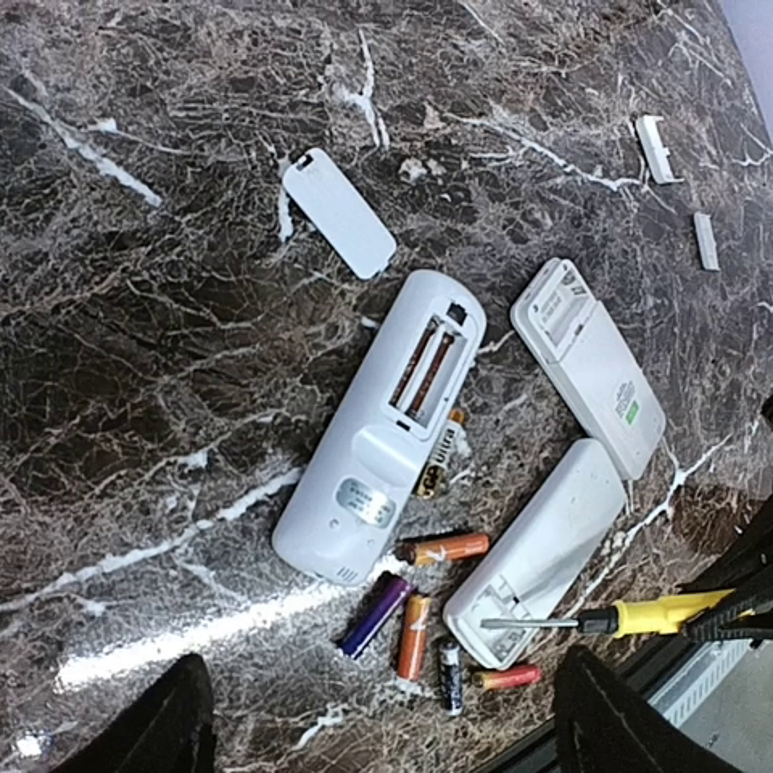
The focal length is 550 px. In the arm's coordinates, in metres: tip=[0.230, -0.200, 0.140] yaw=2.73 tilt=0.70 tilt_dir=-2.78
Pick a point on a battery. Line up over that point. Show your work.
Battery: pixel (416, 612)
Spot straight below the gripper: (213, 543)
Offset right in the picture: about 0.091 m
Offset up in the picture: about -0.043 m
Picture right, in the arm's axes = (cos(yaw), sin(yaw)) = (cos(2.73), sin(2.73)) = (-0.916, 0.400)
Picture up, in the arm's axes = (-sin(yaw), cos(yaw)) = (-0.400, -0.916)
Move = offset right * picture right + offset up * picture up = 0.091 * (-0.916, 0.400) + (-0.043) * (-0.400, -0.916) = (-0.066, 0.076) m
New position = tip + move = (0.230, -0.200) + (-0.066, 0.076) = (0.164, -0.124) m
Distance to move = sqrt((-0.066)^2 + 0.076^2) = 0.101 m
Lined up before moving (within 0.02 m)? 0.101 >= 0.02, so no
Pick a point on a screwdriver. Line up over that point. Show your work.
Screwdriver: pixel (661, 615)
Spot straight below the gripper: (213, 543)
Offset right in the picture: about 0.190 m
Offset up in the picture: about -0.052 m
Picture right, in the arm's axes = (cos(yaw), sin(yaw)) = (cos(2.73), sin(2.73)) = (-0.916, 0.400)
Picture up, in the arm's axes = (-sin(yaw), cos(yaw)) = (-0.400, -0.916)
Move = offset right * picture right + offset up * picture up = 0.190 * (-0.916, 0.400) + (-0.052) * (-0.400, -0.916) = (-0.153, 0.124) m
New position = tip + move = (0.230, -0.200) + (-0.153, 0.124) = (0.077, -0.076) m
Distance to move = sqrt((-0.153)^2 + 0.124^2) = 0.197 m
Lined up before moving (within 0.02 m)? 0.197 >= 0.02, so no
